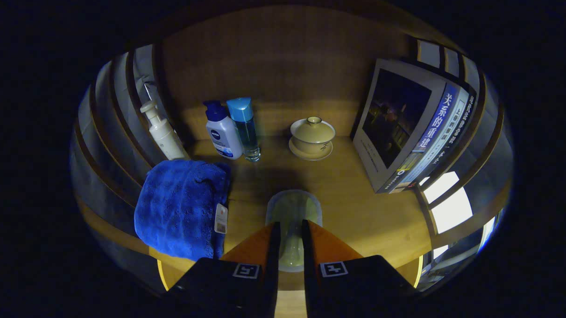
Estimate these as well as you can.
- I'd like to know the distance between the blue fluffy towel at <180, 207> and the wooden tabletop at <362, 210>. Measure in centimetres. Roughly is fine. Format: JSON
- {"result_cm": 28}
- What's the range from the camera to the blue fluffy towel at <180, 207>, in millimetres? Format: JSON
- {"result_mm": 166}
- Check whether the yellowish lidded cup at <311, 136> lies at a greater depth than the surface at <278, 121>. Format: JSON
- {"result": false}
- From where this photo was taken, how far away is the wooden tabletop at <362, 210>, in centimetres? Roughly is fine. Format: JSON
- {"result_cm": 22}
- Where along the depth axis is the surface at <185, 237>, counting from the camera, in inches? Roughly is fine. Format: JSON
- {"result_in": 5}
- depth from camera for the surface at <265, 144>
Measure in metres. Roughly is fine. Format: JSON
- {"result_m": 0.35}
